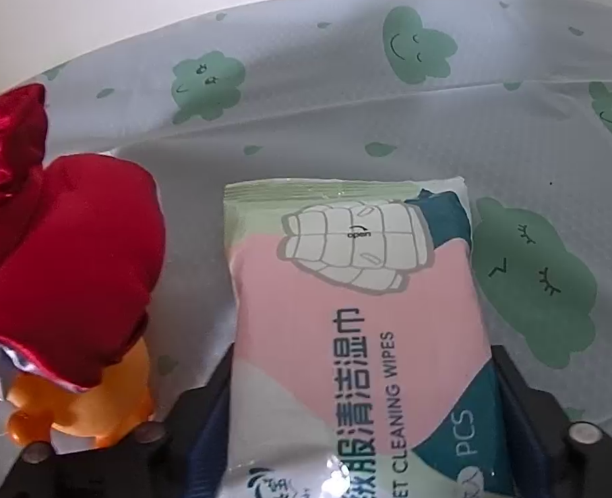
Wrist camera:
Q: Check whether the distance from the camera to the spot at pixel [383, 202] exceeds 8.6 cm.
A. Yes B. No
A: A.
